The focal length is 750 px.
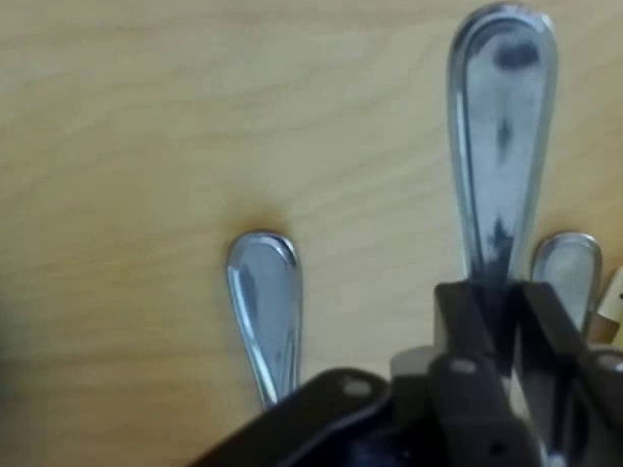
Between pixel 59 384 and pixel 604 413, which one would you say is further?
pixel 59 384

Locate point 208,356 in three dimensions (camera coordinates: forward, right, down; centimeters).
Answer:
(27.2, -3.7, 4.4)

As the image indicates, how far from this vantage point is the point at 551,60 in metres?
0.16

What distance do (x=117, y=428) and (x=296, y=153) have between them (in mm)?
120

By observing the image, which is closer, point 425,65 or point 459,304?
point 459,304

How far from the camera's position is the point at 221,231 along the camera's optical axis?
0.26 metres

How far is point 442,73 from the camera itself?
0.825 ft

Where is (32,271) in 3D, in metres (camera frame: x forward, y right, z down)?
(0.268, -0.096, 0.013)

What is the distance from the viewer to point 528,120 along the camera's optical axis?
15.9 centimetres

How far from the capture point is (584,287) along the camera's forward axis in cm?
26.0

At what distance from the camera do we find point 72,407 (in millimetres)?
277

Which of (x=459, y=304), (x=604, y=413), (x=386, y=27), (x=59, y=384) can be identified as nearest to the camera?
(x=604, y=413)

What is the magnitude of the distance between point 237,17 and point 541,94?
0.12 meters

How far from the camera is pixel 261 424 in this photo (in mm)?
112

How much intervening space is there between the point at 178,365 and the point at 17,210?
7.6cm

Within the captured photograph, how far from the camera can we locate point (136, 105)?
0.26 meters

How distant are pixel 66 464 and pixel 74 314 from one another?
5.7cm

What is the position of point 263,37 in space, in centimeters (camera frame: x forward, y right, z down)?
(25.1, -1.5, -6.5)

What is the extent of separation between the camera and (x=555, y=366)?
0.13 meters

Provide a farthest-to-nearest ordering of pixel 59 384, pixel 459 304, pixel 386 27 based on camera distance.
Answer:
pixel 59 384, pixel 386 27, pixel 459 304

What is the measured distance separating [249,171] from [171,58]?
0.04 m

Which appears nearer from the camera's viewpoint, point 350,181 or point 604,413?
point 604,413

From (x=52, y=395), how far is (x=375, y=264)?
0.12 m
